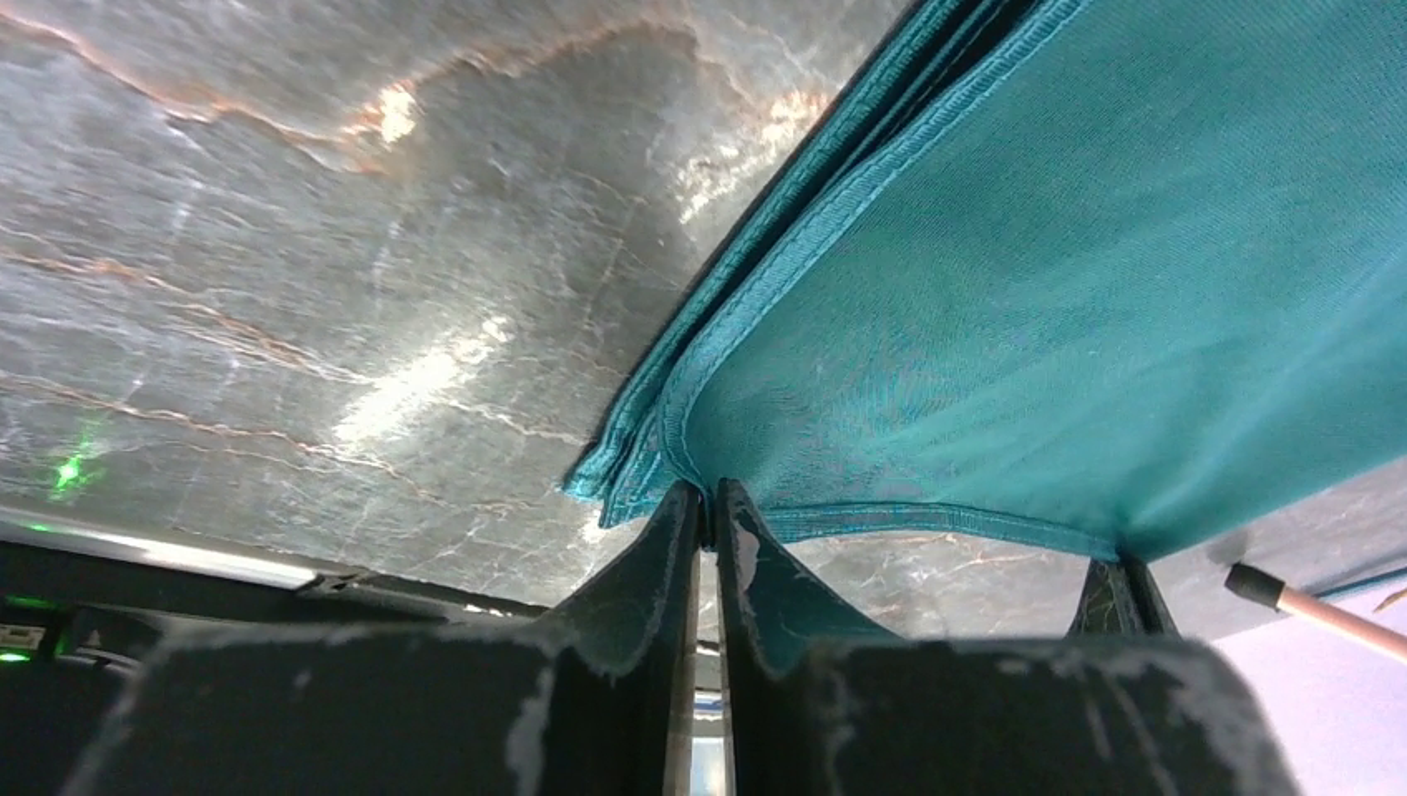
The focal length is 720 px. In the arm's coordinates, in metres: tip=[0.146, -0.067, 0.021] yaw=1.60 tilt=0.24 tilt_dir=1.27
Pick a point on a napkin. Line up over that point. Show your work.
Napkin: at (1062, 282)
Going straight down, the gripper lands at: (693, 444)
Error right in the picture ≈ 0.077 m
Error up in the picture ≈ 0.029 m
Picture right, in the arm's axes = (cos(yaw), sin(yaw)) = (cos(1.60), sin(1.60)) = (-0.029, 1.000)
Picture up, in the arm's axes = (-sin(yaw), cos(yaw)) = (-1.000, -0.029)
Move = error right × picture right + error up × picture up = 0.077 × (-0.029, 1.000) + 0.029 × (-1.000, -0.029) = (-0.031, 0.076) m
Goal = tip + move = (0.146, -0.067) + (-0.031, 0.076) = (0.115, 0.009) m
Distance to move = √((-0.031)² + 0.076²) = 0.082 m
Lined up before moving (within 0.02 m)? 0.082 ≥ 0.02, so no
